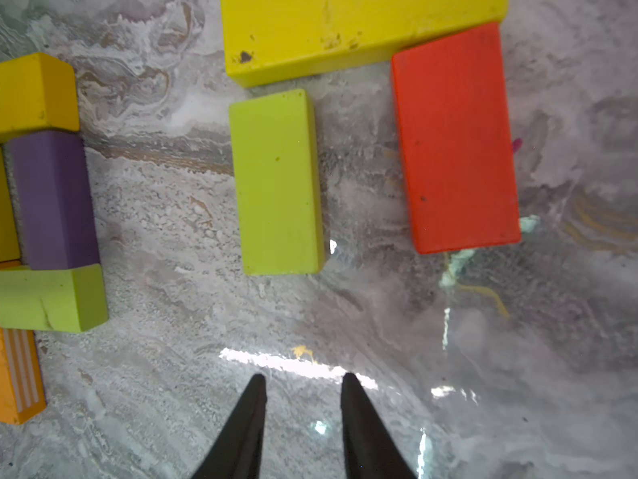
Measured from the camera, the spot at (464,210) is 3 inches away.
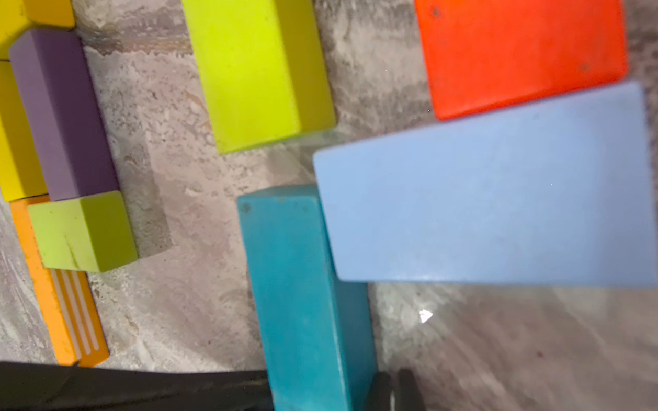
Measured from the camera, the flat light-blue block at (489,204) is 2 inches away.
